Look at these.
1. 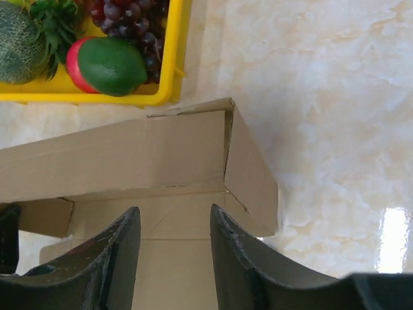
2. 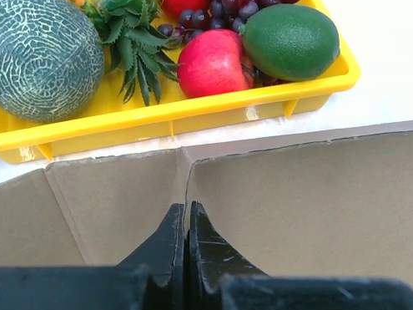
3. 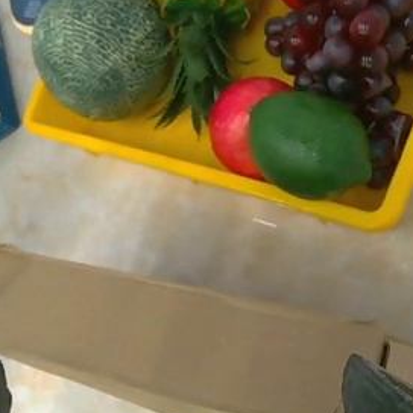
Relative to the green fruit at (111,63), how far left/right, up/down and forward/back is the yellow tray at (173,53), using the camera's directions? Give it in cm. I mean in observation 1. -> 6.7 centimetres right; 2.0 centimetres up; 2.4 centimetres forward
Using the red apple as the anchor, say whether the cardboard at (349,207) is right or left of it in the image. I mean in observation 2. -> Right
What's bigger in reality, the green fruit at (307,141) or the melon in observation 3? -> The melon
